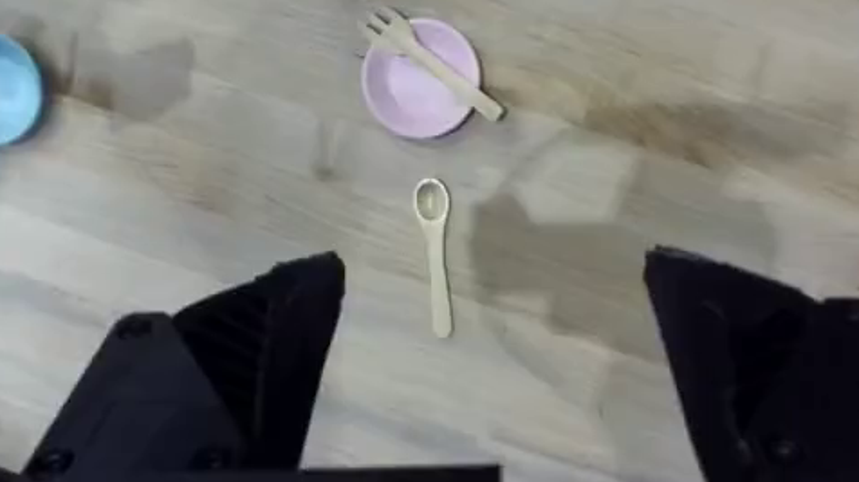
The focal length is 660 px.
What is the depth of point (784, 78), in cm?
42.9
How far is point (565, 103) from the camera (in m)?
0.442
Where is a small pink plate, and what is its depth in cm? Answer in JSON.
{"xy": [415, 105], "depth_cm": 44.5}
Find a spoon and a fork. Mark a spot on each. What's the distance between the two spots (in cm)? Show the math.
Spoon: pixel (432, 194), depth ≈ 45.6 cm
Fork: pixel (387, 29), depth ≈ 43.7 cm
Difference in the image plane ≈ 11.2 cm
Depth difference = 45.6 - 43.7 = 1.9 cm
Straight-line distance = sqrt(difference in the image plane^2 + depth difference^2) = sqrt(11.2^2 + 1.9^2) = 11.4 cm
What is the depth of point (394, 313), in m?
0.466
